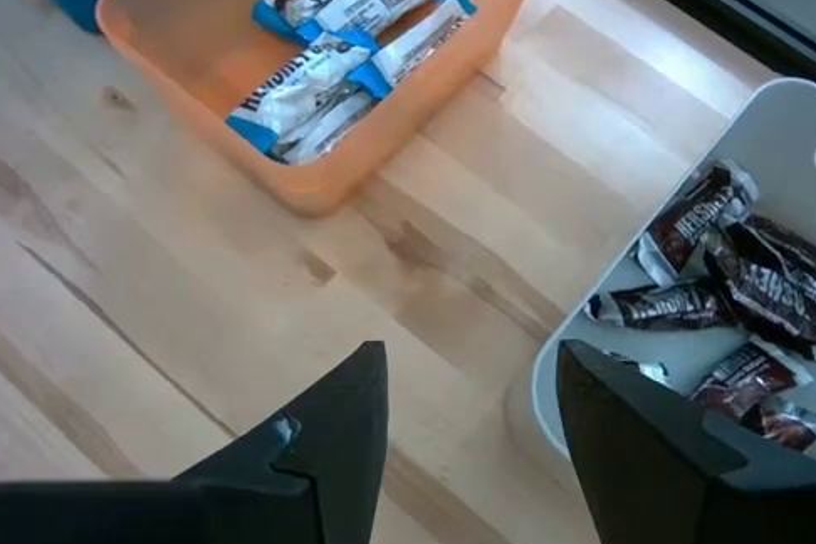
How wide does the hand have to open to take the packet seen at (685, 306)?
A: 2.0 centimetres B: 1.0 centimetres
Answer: A: 2.0 centimetres
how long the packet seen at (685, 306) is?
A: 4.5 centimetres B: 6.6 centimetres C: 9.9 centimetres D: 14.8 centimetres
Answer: B: 6.6 centimetres
